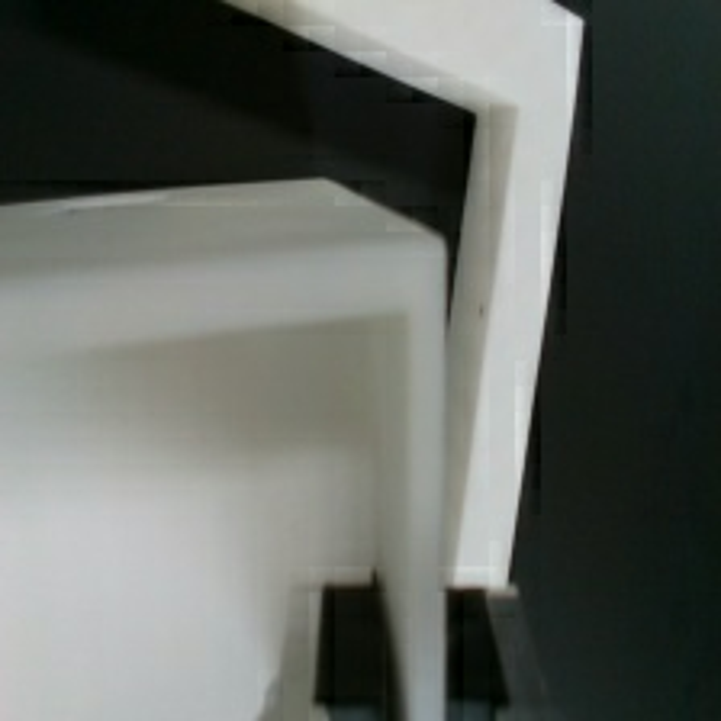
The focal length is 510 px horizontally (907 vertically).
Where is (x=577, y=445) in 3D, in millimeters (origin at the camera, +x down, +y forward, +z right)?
(21, 213, 89)

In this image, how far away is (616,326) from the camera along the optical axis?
0.211 m

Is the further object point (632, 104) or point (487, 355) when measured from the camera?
point (632, 104)

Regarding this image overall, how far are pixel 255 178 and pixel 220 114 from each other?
16 mm

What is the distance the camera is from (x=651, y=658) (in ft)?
0.775

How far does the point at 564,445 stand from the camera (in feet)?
0.694

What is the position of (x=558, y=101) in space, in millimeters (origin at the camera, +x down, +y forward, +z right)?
(-45, 161, 61)

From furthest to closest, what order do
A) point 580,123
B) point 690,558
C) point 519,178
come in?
point 690,558 → point 580,123 → point 519,178

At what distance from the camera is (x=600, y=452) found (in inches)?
8.52

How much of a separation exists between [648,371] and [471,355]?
0.314 ft

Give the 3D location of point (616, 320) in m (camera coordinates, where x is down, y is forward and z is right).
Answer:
(-0.008, 0.211, 0.104)

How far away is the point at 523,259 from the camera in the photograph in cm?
16.4

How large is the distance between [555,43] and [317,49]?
76 millimetres

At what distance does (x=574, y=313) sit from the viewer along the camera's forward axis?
0.206 metres

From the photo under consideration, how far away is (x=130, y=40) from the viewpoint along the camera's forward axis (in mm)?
157

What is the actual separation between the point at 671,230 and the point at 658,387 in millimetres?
38

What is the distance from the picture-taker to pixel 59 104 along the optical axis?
0.506ft

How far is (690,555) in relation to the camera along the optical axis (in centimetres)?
23.5

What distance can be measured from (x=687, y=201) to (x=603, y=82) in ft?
0.166

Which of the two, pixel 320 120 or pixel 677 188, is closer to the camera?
pixel 320 120

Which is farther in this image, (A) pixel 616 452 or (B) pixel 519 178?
(A) pixel 616 452

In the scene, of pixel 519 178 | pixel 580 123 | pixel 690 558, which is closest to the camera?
pixel 519 178

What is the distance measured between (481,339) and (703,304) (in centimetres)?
12.2
